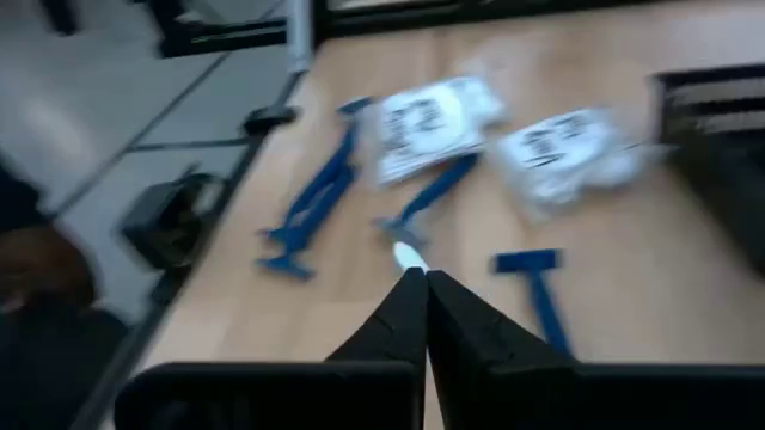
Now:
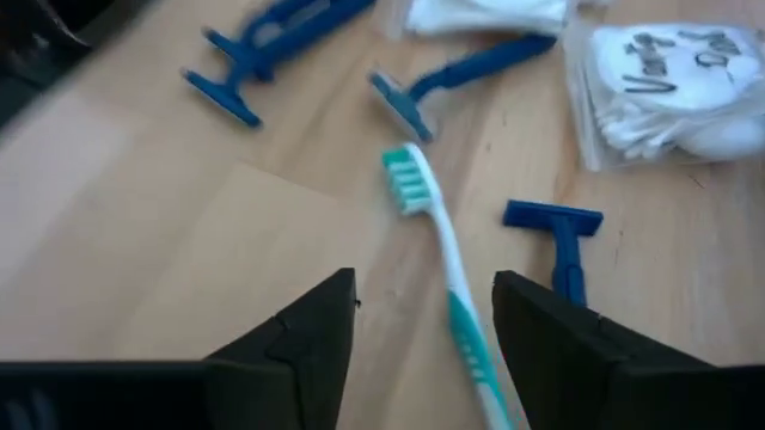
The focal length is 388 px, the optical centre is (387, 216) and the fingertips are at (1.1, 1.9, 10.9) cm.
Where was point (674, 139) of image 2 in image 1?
[581, 182]
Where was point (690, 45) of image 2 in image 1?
[560, 128]
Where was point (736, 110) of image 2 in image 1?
[606, 151]
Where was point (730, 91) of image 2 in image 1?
[596, 143]
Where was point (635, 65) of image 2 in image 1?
[530, 151]
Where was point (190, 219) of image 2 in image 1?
[291, 348]
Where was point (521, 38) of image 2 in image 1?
[457, 160]
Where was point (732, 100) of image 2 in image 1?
[598, 148]
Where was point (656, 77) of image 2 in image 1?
[549, 152]
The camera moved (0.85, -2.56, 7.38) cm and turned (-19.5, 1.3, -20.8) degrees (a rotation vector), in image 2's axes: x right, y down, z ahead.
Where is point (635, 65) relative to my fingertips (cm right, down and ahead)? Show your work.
Match in image 1: (530, 151)
Lens distortion: small
Without the rotation = (530, 151) rotated by (19.5, -1.3, 20.8) degrees = (574, 68)
Disparity in x = 574 − 635 = -61 px
Pixels from centre = 574 − 387 = 187 px
Depth = (focal length × move right − pixels from centre × move ahead) / disparity = (388 × 0.85 − 187 × 7.38) / (-61) = (329.8 − 1380.06) / (-61) = -1050.26 / (-61) = 17.2 cm
Right of the camera ≈ 11.2 cm
Down from the camera ≈ -6.8 cm
Offset = (right, down, depth) − fingertips = (11.2, -6.8, 17.2) − (1.1, 1.9, 10.9) = (10.1, -8.7, 6.3) cm
Between the fingers? no
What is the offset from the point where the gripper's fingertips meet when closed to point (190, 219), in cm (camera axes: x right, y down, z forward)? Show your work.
Match in image 1: (291, 348)
Lens distortion: small
Without the rotation = (291, 348) rotated by (19.5, -1.3, 20.8) degrees = (270, 172)
Disparity in x = 270 − 190 = 80 px
Pixels from centre = 270 − 387 = -117 px
Depth = (focal length × move right − pixels from centre × move ahead) / disparity = (388 × 0.85 − (-117) × 7.38) / 80 = (329.8 − (-863.46)) / 80 = 1193.26 / 80 = 14.9 cm
Right of the camera = (x − centre x) × depth / focal length = (190 − 387) × 14.9 / 388 = -7.6 cm
Down from the camera = (y − centre y) × depth / focal length = (219 − 216) × 14.9 / 388 = 0.1 cm
Offset = (right, down, depth) − fingertips = (-7.6, 0.1, 14.9) − (1.1, 1.9, 10.9) = (-8.7, -1.8, 4.0) cm
Between the fingers? no
